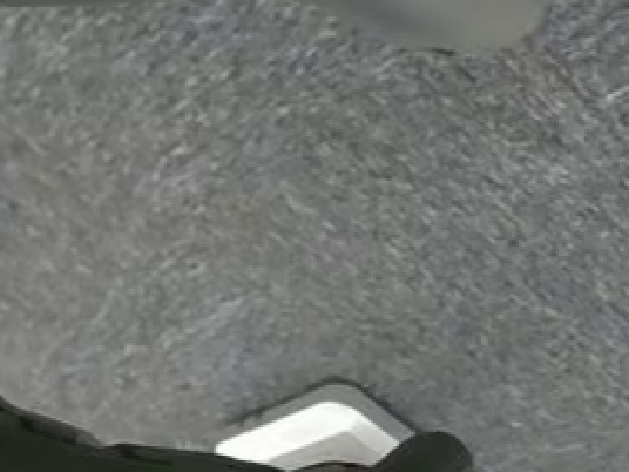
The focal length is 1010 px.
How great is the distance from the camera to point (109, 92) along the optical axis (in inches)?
43.87

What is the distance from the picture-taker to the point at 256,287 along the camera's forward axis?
128.2 cm

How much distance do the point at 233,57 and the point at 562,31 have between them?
1.055 feet

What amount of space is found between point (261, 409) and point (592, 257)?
60.8 cm

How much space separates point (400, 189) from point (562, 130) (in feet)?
0.650

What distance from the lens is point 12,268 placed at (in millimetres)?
1400

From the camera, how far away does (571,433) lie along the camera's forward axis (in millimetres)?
1326

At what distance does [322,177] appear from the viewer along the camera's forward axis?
1.106m

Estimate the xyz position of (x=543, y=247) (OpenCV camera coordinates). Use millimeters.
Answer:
(248, 11, 1081)

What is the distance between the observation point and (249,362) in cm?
141.1

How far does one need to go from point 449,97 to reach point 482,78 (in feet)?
0.138

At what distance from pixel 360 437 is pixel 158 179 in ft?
1.507

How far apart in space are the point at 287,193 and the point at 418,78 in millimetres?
236

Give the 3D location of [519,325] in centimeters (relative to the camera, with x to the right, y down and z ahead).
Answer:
(24.5, 10.6, 119.0)

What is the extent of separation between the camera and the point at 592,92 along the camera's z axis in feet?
3.007

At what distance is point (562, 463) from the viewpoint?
138.4 centimetres

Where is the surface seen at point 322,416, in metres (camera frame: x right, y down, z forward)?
(0.015, 0.246, 1.400)

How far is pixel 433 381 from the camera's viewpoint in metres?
1.323
